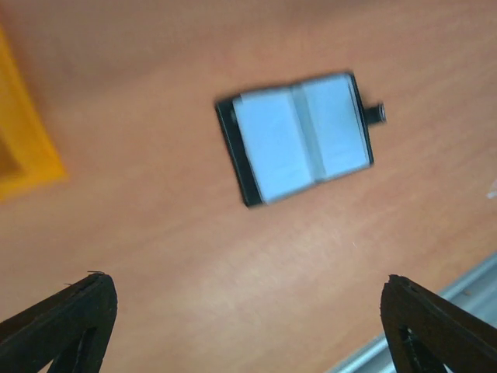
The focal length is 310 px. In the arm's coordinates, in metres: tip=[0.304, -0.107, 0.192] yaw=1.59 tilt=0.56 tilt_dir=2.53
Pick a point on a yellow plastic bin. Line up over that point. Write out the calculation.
Yellow plastic bin: at (29, 162)
Spot straight below the gripper: (176, 218)
Offset right in the picture ≈ -0.100 m
Offset up in the picture ≈ 0.045 m
Picture right, in the arm's axes = (cos(yaw), sin(yaw)) = (cos(1.59), sin(1.59)) = (-0.019, 1.000)
Picture up, in the arm's axes = (-sin(yaw), cos(yaw)) = (-1.000, -0.019)
Move = offset right * picture right + offset up * picture up = -0.100 * (-0.019, 1.000) + 0.045 * (-1.000, -0.019) = (-0.043, -0.101) m
Goal = tip + move = (0.304, -0.107) + (-0.043, -0.101) = (0.261, -0.208) m
Length of the move = sqrt((-0.043)^2 + (-0.101)^2) = 0.110 m
Lined up before the move (within 0.02 m)? 0.110 >= 0.02, so no
